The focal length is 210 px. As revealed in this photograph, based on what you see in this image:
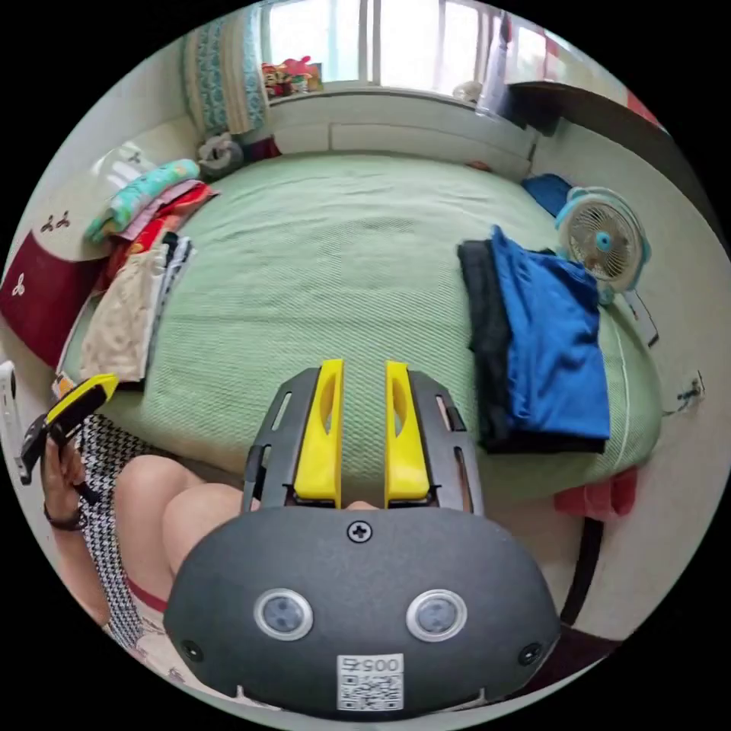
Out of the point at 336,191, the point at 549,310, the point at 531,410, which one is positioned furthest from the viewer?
the point at 336,191

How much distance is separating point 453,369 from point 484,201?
71.9cm

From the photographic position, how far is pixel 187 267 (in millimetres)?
382

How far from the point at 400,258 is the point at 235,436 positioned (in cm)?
40.3

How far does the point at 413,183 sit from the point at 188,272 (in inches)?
30.72

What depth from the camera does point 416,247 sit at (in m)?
0.38

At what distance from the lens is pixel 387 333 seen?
29.9 centimetres

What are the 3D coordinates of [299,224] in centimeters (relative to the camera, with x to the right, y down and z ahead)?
(-16.5, -35.1, 42.9)

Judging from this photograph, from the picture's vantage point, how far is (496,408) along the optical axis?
201 millimetres

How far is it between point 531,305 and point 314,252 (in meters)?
0.39

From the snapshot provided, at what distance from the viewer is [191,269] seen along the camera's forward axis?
0.38m

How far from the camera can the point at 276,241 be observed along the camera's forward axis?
402 mm

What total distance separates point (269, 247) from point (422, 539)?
521 mm

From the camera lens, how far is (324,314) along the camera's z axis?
0.32 meters

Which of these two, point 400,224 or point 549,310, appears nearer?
point 549,310

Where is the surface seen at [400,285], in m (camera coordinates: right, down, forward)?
(0.055, -0.139, 0.336)

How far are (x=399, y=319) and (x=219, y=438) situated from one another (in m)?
0.31

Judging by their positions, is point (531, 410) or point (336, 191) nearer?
point (531, 410)

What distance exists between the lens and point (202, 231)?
47.1cm

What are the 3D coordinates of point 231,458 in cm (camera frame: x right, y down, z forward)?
(-18.9, 12.2, 24.5)

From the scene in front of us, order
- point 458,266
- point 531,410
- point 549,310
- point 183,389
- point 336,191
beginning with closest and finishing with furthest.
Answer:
point 531,410 → point 549,310 → point 183,389 → point 458,266 → point 336,191

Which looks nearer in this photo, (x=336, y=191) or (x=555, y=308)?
(x=555, y=308)

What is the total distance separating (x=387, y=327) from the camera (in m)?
0.30
